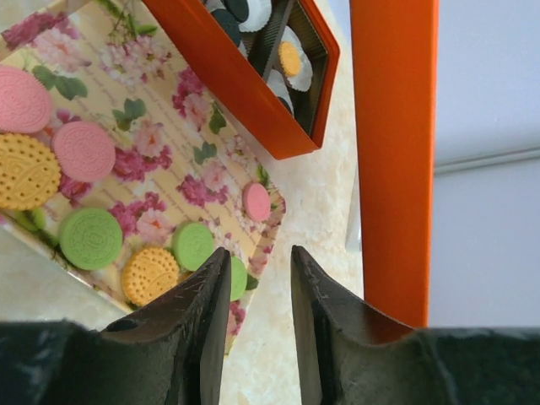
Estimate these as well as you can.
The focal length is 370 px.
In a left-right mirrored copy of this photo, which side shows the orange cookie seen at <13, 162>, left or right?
Right
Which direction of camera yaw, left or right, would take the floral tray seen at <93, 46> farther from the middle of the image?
Right
